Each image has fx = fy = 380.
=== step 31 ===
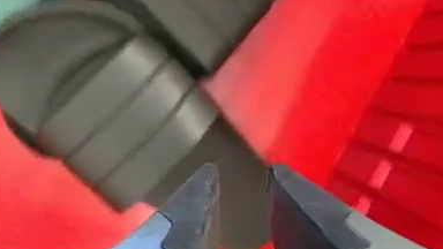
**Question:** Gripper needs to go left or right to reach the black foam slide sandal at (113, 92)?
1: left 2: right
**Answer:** 1

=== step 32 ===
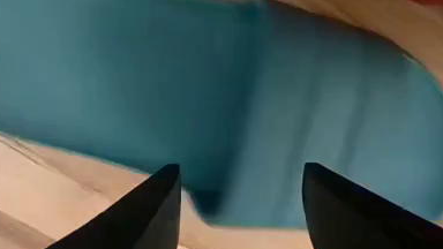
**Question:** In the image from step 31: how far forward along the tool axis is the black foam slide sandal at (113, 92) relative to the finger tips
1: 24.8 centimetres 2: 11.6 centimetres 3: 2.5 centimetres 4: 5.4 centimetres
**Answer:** 2

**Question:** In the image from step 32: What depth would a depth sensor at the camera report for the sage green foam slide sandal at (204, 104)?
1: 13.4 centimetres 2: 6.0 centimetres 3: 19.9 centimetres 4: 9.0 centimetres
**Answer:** 3

